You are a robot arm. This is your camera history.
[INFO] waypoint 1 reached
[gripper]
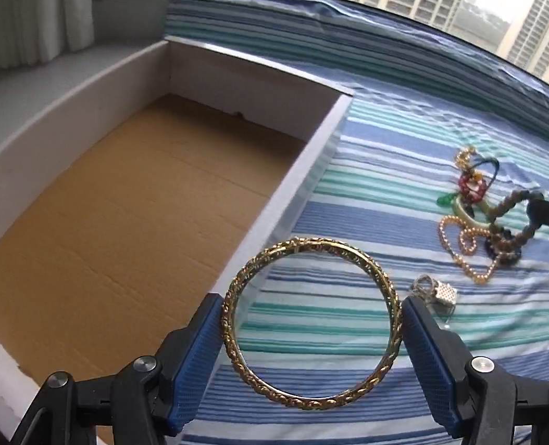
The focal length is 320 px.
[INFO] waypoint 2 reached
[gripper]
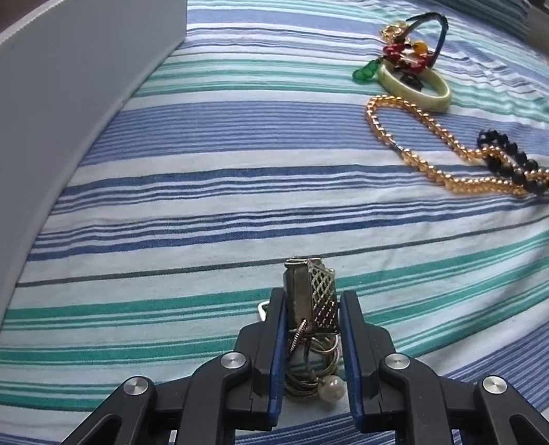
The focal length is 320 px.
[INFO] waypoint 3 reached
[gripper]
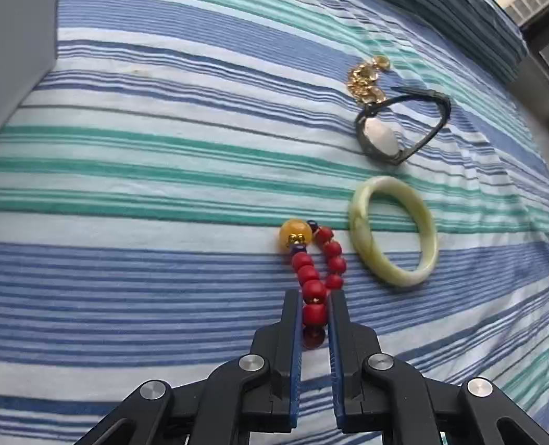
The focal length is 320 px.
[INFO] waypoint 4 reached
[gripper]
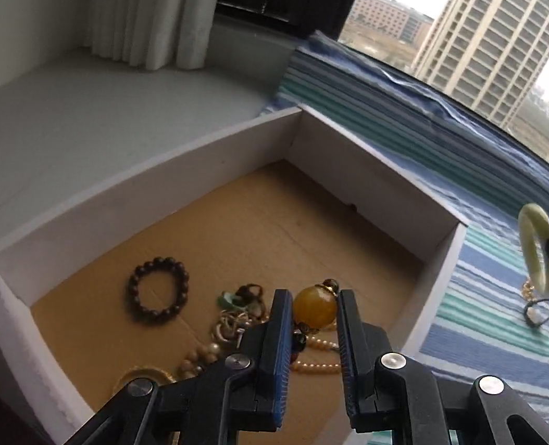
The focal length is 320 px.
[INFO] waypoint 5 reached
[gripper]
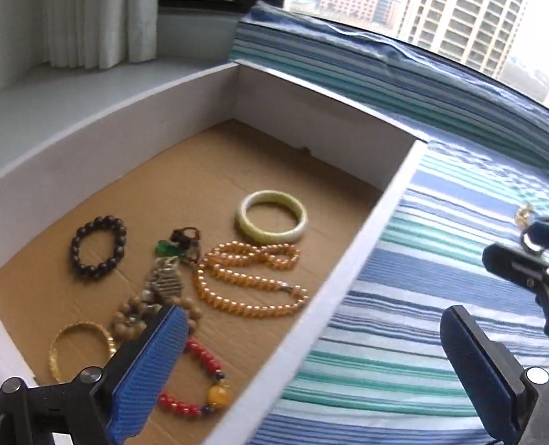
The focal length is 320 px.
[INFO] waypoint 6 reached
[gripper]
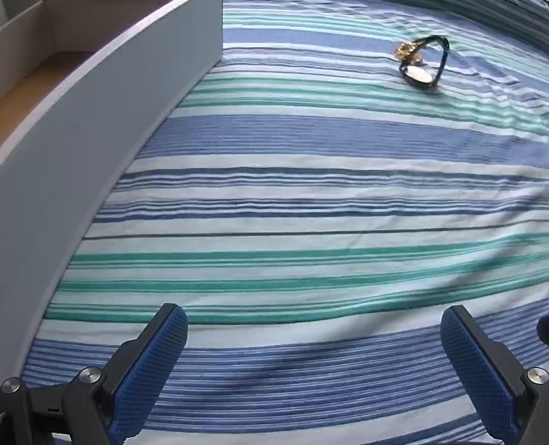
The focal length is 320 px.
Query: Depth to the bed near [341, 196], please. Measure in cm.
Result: I'd say 24.3 cm.
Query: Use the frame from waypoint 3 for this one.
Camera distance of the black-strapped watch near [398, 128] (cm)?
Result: Roughly 26.5 cm from the viewpoint.
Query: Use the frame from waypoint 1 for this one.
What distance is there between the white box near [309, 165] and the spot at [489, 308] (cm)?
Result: Approximately 28.7 cm.
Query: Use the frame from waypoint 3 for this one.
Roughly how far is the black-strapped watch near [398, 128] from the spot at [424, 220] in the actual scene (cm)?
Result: I'd say 9.3 cm.
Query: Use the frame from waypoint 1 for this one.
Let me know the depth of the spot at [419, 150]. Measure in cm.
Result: That's 51.3 cm.
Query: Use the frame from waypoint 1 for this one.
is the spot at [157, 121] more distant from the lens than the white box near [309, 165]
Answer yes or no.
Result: Yes.
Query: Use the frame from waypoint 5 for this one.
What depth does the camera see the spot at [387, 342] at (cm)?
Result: It's 27.9 cm away.
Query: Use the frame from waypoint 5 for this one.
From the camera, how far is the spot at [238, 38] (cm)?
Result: Its depth is about 65.3 cm.
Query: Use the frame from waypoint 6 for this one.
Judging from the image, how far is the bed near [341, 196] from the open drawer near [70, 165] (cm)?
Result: roughly 19.9 cm
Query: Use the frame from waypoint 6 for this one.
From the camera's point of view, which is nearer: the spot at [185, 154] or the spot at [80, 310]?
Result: That's the spot at [80, 310].
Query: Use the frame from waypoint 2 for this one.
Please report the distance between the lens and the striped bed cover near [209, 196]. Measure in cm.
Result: About 17.3 cm.
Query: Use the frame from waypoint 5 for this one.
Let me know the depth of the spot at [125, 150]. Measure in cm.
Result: 36.9 cm from the camera.
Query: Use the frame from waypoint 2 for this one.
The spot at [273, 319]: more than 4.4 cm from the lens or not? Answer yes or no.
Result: Yes.
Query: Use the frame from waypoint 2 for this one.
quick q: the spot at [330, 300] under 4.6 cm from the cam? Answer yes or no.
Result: No.
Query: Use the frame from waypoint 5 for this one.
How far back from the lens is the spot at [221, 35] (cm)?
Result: Close to 67.0 cm.
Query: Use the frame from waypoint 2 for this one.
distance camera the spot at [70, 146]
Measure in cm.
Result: It's roughly 16.1 cm from the lens.
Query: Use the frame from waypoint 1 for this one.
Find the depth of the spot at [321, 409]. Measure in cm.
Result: The camera is 10.4 cm from the spot at [321, 409].
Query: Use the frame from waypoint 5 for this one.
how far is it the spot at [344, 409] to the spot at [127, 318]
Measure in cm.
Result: Around 20.0 cm.
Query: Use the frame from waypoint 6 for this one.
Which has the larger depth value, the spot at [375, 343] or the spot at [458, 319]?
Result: The spot at [375, 343] sits farther back.
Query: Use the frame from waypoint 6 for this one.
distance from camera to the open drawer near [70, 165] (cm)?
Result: Estimated at 18.1 cm.
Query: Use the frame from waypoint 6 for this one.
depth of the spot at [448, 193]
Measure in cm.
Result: It's roughly 25.0 cm from the lens.
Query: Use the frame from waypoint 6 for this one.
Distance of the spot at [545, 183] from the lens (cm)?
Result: Maybe 26.2 cm.
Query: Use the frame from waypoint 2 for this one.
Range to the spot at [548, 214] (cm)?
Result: Somewhere near 20.2 cm.
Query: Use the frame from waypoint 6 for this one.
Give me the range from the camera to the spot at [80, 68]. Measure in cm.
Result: Roughly 16.6 cm from the viewpoint.
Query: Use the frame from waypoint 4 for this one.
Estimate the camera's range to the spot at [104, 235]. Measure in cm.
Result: I'd say 31.8 cm.
